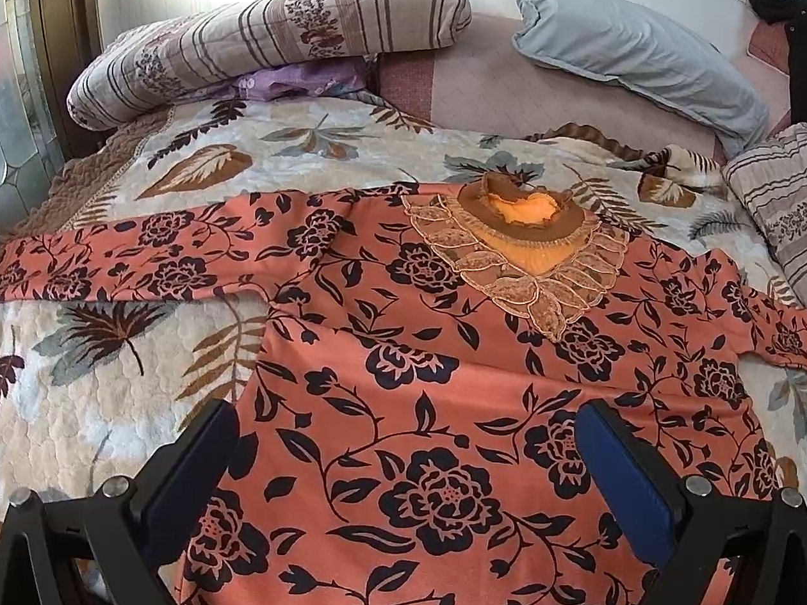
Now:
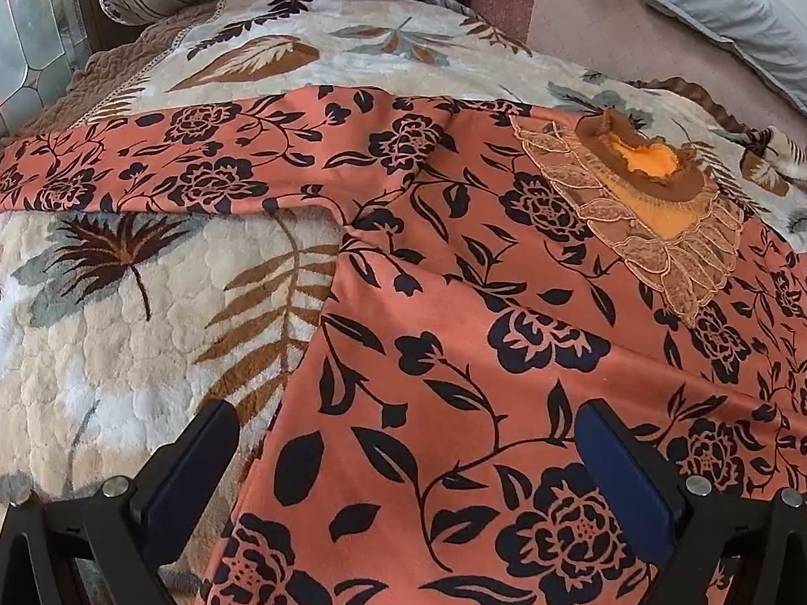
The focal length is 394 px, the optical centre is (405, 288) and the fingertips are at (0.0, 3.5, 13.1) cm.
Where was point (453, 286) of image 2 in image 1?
[339, 335]
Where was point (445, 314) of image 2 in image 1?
[338, 354]
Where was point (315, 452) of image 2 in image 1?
[253, 445]
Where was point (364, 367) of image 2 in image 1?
[283, 392]
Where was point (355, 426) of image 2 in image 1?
[277, 428]
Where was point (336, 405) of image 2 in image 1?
[265, 416]
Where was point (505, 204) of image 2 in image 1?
[390, 271]
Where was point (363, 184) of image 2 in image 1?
[282, 270]
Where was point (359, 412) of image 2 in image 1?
[280, 419]
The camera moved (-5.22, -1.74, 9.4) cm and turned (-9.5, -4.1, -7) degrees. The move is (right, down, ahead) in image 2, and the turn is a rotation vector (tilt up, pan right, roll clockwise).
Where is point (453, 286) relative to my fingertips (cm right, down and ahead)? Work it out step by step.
Match in image 1: (339, 335)
Lens distortion: small
With the camera's turn undone = (339, 335) rotated by (9.5, 4.1, 7) degrees = (367, 263)
Shift in x = 367 − 453 = -86 px
Pixels from centre = 367 − 405 = -38 px
Depth = (focal length × move right − pixels from centre × move ahead) ÷ shift = (394 × (-5.22) − (-38) × 9.4) ÷ (-86) = (-2056.68 − (-357.2)) ÷ (-86) = -1699.48 ÷ (-86) = 19.8 cm
Right of the camera = (x − centre x) × depth ÷ focal length = (453 − 405) × 19.8 ÷ 394 = 2.4 cm
Down from the camera = (y − centre y) × depth ÷ focal length = (286 − 288) × 19.8 ÷ 394 = -0.1 cm
Offset = (right, down, depth) − fingertips = (2.4, -0.1, 19.8) − (0.0, 3.5, 13.1) = (2.4, -3.6, 6.7) cm
Between the fingers? no
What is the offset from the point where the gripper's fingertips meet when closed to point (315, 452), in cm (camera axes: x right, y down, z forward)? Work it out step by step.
Match in image 1: (253, 445)
Lens distortion: too large to triangulate
Depth by eye ≈ 14.9 cm
Right of the camera ≈ -3.7 cm
Down from the camera ≈ 6.8 cm
Offset = (right, down, depth) − fingertips = (-3.7, 6.8, 14.9) − (0.0, 3.5, 13.1) = (-3.7, 3.3, 1.8) cm
Between the fingers? no
